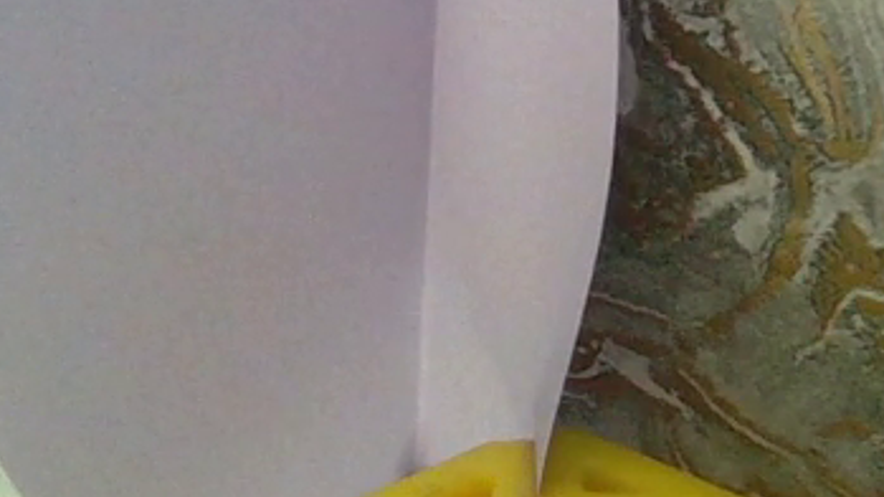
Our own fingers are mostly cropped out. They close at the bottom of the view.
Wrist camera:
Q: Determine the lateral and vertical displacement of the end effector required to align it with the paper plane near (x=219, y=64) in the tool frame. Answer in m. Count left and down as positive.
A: 0.033, -0.032
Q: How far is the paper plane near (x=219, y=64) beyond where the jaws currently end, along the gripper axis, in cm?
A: 2.7
